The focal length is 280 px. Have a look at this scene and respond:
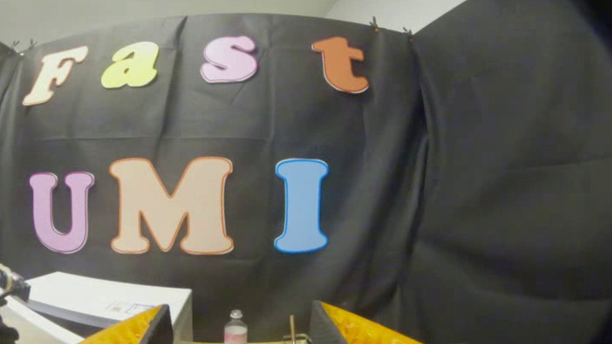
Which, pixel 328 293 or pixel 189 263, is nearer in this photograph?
pixel 189 263

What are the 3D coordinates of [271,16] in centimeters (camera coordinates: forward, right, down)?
(92.3, -9.3, -70.0)

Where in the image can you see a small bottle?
[234, 338]

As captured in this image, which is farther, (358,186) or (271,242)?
(358,186)

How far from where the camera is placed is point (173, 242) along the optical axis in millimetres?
661

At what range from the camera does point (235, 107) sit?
793mm

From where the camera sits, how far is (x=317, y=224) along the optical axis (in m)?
0.784

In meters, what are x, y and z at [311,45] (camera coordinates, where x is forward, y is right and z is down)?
(0.911, 0.045, -0.521)

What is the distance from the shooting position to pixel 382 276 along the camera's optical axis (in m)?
0.823

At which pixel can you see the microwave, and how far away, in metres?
(107, 297), 0.401 metres

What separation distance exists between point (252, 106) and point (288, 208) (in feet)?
1.201

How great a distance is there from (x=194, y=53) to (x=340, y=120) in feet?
1.831

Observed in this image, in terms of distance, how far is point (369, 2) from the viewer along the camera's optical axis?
1474 mm

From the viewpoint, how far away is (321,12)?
2.116 meters

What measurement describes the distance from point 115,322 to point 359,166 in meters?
0.790

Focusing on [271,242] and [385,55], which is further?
[385,55]

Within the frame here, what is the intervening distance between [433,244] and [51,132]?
4.352ft

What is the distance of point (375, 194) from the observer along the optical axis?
2.730 ft

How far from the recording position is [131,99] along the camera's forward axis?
0.717 metres
